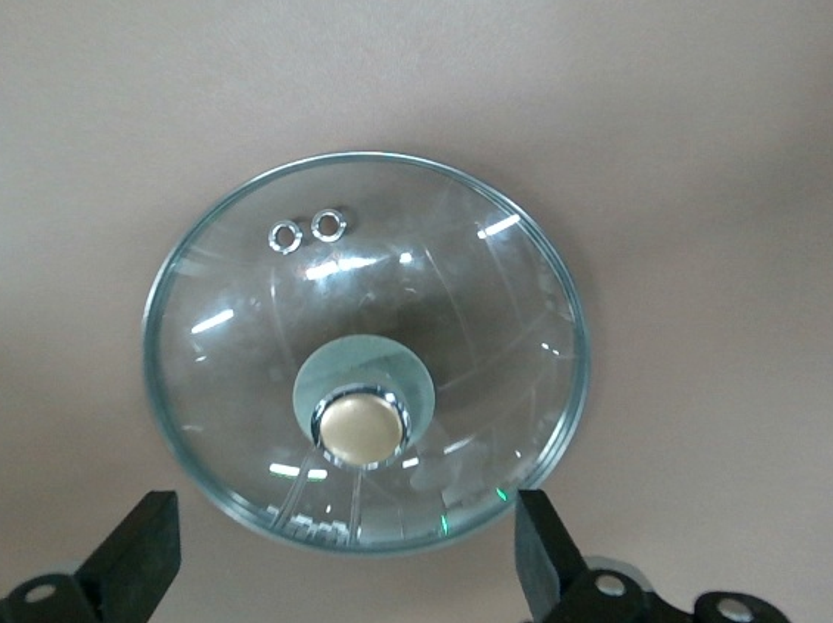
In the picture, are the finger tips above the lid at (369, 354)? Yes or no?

No.

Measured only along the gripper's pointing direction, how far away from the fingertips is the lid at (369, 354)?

That'd be 11.7 cm.

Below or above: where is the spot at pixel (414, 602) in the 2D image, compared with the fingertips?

The spot at pixel (414, 602) appears below the fingertips in the 2D image.

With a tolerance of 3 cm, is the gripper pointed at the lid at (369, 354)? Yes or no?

yes

